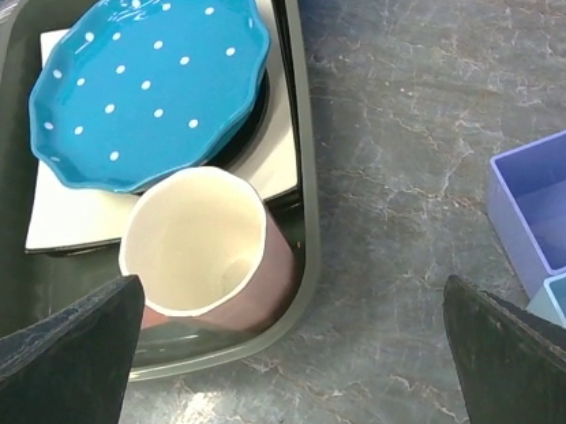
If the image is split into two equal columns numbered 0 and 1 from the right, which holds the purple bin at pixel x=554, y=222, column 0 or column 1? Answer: column 0
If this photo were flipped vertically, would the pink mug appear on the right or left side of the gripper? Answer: left
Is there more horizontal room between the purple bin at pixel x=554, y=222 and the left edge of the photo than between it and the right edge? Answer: yes
